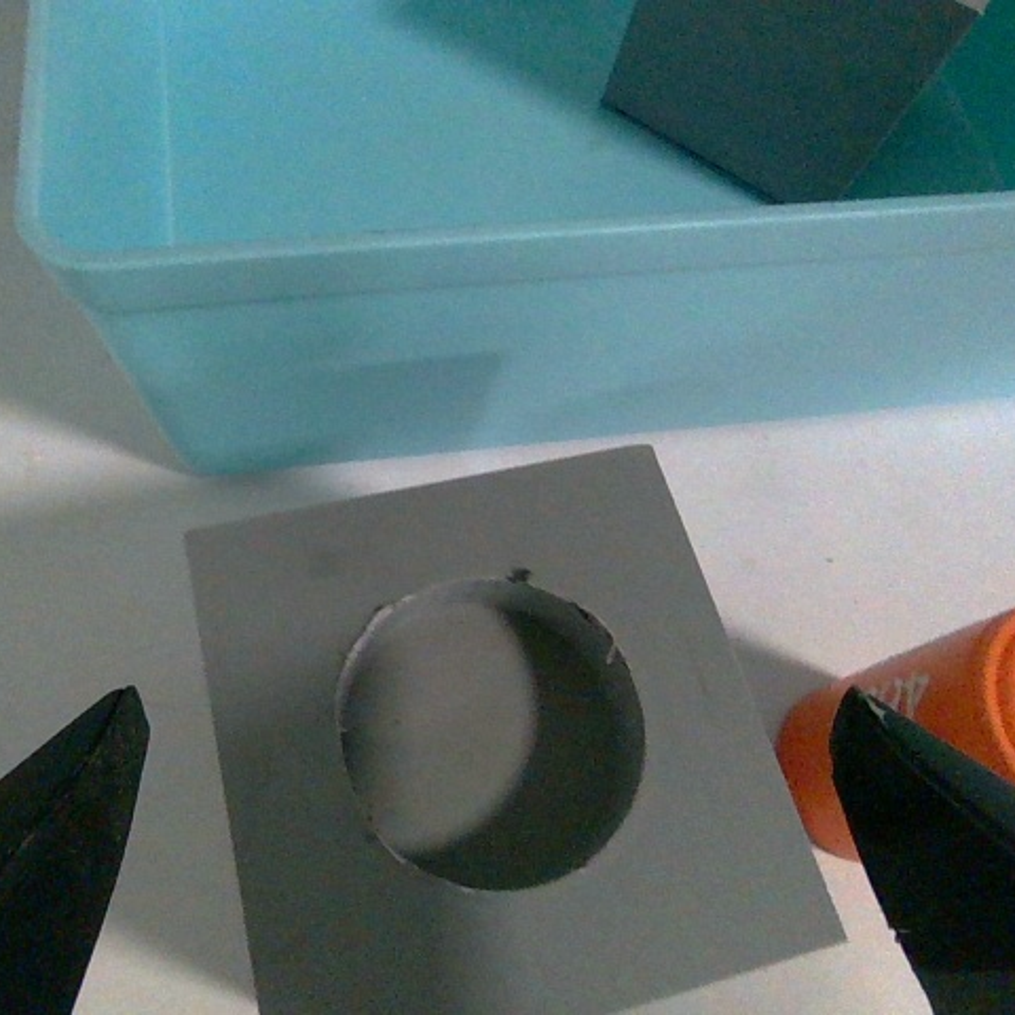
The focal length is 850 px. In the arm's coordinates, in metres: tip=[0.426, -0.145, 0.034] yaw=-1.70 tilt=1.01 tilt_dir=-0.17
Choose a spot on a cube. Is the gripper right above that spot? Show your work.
Cube: at (493, 730)
Where the gripper would land: (426, 769)
Gap right in the image ~ 0.012 m
Gap up in the image ~ 0.008 m
Image right, in the arm's axes = (cos(yaw), sin(yaw)) = (cos(-1.70), sin(-1.70)) = (-0.129, -0.992)
Image up, in the arm's axes = (-sin(yaw), cos(yaw)) = (0.992, -0.129)
Move = gap right * image right + gap up * image up = 0.012 * (-0.129, -0.992) + 0.008 * (0.992, -0.129) = (0.006, -0.013) m
New position = tip + move = (0.426, -0.145) + (0.006, -0.013) = (0.432, -0.158) m
Distance to move = sqrt(0.006**2 + (-0.013)**2) = 0.014 m
Lined up (within 0.02 m)? 0.014 < 0.02, so yes
